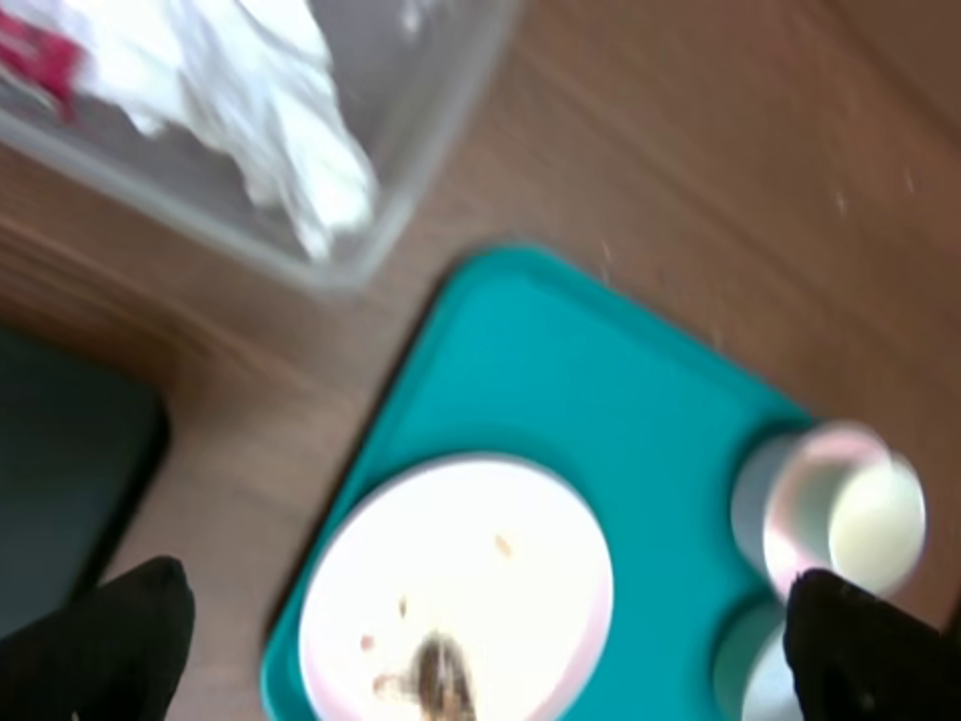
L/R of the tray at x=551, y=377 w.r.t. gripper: right
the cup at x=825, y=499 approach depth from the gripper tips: 23.0 cm
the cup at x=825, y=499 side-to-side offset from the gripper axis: right: 19.2 cm
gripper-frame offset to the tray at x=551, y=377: right: 3.5 cm, down: 10.9 cm and forward: 28.0 cm
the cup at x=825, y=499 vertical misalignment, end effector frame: down: 16.3 cm
